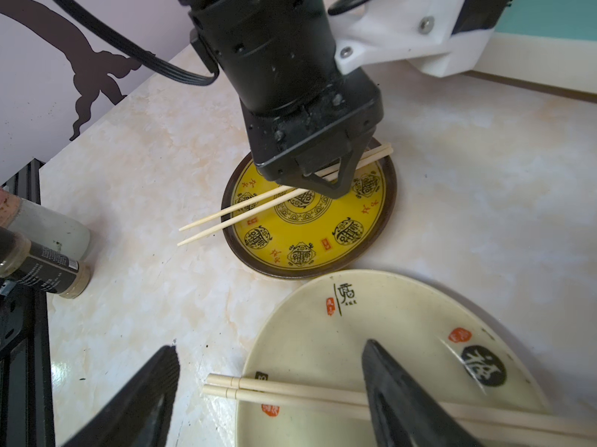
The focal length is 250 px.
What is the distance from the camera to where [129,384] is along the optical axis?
0.229ft

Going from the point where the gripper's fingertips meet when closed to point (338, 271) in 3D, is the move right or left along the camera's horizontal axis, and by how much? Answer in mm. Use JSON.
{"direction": "right", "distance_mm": 37}

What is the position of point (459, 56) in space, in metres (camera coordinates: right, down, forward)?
(0.087, -0.086, 0.146)

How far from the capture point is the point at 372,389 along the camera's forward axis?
9.3 cm

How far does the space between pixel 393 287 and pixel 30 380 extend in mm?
333

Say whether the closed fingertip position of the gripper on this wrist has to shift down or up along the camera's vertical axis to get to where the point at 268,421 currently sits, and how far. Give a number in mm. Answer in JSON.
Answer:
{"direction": "down", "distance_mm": 64}

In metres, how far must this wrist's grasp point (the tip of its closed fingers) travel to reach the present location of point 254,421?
0.084

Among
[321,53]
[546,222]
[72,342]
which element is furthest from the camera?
[72,342]

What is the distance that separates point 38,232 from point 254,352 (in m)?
0.261

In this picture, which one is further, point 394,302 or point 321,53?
point 394,302

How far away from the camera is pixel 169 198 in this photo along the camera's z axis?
285 millimetres

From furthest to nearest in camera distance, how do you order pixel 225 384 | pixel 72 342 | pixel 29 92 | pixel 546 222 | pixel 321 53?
pixel 29 92 > pixel 72 342 > pixel 546 222 > pixel 225 384 > pixel 321 53

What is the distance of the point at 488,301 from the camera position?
0.165 m

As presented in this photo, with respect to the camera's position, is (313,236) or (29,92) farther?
(29,92)

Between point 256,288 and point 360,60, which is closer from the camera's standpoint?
point 360,60

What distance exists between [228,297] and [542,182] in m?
0.238

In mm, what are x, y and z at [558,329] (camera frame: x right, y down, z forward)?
(135, 52, 152)

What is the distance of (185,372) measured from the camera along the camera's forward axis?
0.186 metres

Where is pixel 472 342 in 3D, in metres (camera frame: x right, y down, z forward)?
(0.090, 0.059, 0.146)

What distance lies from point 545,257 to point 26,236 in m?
0.423

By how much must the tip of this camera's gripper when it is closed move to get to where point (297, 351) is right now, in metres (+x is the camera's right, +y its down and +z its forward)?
(0.010, 0.031, 0.073)

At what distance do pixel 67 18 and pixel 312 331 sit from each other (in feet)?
2.111

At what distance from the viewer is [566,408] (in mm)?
138

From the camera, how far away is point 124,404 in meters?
0.063

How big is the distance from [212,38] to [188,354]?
19.9cm

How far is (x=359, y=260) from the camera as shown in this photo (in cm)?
19.3

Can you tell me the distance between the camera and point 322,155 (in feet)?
0.420
